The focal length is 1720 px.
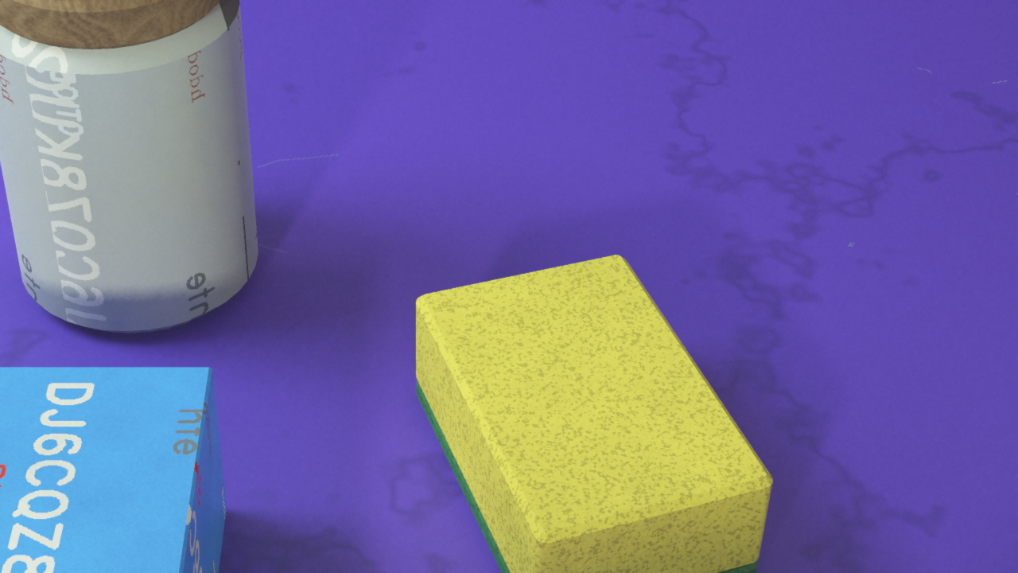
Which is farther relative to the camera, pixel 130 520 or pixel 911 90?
pixel 911 90

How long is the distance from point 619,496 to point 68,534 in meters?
0.138

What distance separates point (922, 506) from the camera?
0.501m

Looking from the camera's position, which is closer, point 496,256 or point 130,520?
point 130,520

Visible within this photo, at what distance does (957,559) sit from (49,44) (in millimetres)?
292

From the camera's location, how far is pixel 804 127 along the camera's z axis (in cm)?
65.3

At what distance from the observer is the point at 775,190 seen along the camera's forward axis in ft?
2.037

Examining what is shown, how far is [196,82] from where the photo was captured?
19.59 inches

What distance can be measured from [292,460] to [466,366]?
64mm

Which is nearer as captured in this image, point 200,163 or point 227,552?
point 227,552

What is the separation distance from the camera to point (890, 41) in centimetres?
70.5

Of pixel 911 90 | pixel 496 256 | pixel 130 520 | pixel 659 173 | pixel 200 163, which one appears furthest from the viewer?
pixel 911 90

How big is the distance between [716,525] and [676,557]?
0.014 meters

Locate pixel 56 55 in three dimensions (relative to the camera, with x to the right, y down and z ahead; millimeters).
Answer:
(-127, -65, 482)

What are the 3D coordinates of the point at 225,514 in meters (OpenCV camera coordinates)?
(-0.080, 0.064, 0.488)

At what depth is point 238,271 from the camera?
1.816 ft

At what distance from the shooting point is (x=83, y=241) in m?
0.519

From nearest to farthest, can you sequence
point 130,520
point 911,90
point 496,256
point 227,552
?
1. point 130,520
2. point 227,552
3. point 496,256
4. point 911,90

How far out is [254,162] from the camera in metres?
0.623

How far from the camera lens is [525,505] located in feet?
1.453

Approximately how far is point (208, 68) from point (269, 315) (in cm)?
9.3

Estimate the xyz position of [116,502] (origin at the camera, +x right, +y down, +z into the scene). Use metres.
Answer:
(-0.095, 0.052, 0.417)

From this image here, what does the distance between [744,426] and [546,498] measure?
0.102 meters
